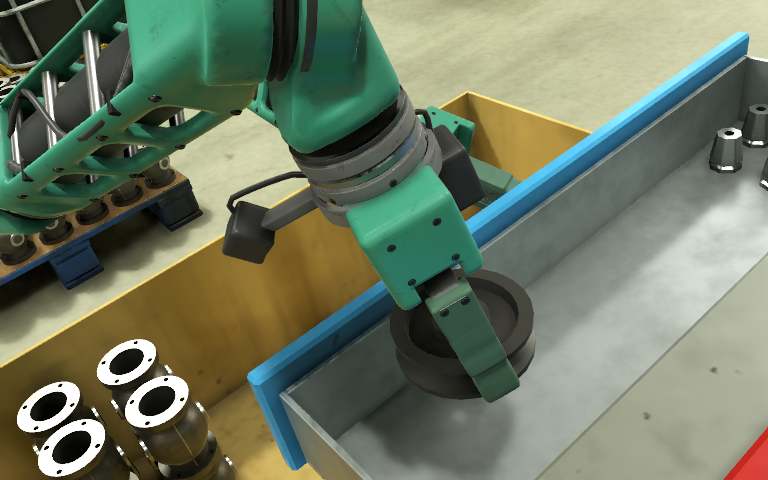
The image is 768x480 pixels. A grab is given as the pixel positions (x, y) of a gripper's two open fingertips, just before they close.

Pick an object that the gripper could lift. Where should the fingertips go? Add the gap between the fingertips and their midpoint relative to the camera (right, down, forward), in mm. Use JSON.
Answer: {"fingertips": [[709, 176], [747, 144]], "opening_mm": 73, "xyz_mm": [367, -85, 749]}

